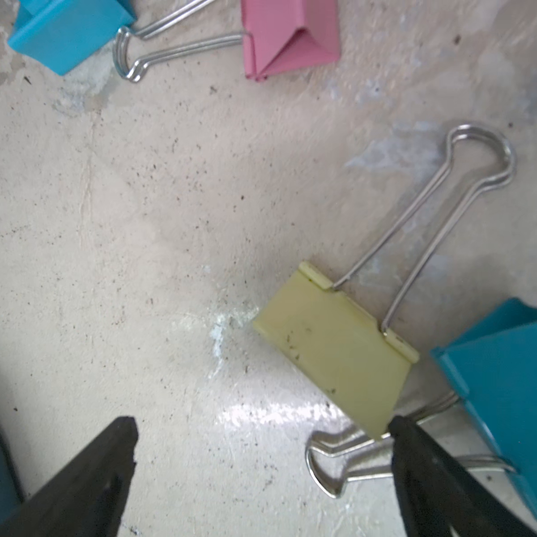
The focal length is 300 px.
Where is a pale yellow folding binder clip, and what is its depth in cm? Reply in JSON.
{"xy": [346, 351], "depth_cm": 10.1}
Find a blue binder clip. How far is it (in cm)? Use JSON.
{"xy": [60, 28], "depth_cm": 13.0}
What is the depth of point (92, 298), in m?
0.160
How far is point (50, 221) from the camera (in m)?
0.166
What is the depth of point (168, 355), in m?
0.147
